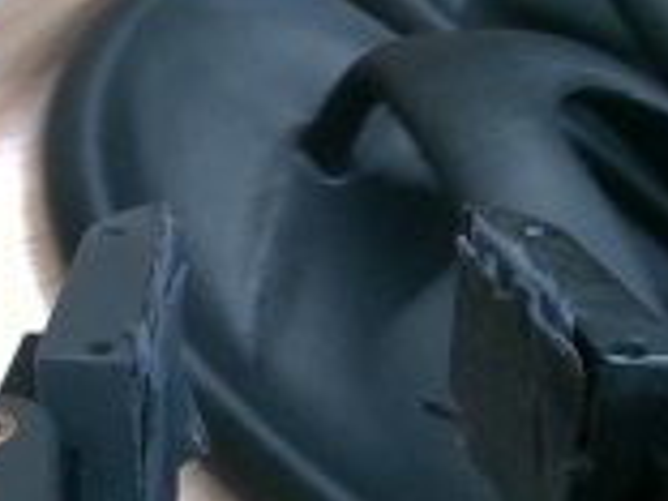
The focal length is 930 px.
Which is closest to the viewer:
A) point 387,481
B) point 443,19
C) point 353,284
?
point 387,481

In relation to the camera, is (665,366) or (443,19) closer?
(665,366)

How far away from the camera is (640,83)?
20.3 centimetres

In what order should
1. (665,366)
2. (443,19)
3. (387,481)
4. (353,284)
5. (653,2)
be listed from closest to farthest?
(665,366) → (387,481) → (353,284) → (653,2) → (443,19)

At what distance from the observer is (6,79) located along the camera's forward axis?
20.0cm

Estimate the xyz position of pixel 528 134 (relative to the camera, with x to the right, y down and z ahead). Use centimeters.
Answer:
(3.4, -2.1, 17.2)

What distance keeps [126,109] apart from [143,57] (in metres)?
0.014

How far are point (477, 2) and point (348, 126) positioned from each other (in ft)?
0.240

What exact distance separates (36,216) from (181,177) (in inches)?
1.25

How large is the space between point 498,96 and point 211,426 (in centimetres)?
8.0

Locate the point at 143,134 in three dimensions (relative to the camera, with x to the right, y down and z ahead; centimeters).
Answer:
(-3.9, -2.4, 18.7)

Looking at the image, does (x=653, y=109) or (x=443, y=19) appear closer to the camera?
(x=653, y=109)

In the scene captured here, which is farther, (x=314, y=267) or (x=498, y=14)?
(x=498, y=14)

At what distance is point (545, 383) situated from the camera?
89 millimetres

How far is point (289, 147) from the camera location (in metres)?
0.200

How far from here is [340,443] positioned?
173 millimetres

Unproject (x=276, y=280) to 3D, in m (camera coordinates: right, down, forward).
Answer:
(-0.012, 0.006, 0.186)

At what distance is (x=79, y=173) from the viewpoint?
17.8cm

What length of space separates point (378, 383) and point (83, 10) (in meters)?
0.112

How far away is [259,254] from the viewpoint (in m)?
0.187

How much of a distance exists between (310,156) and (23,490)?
142mm

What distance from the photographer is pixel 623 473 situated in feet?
0.269

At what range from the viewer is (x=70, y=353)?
74mm
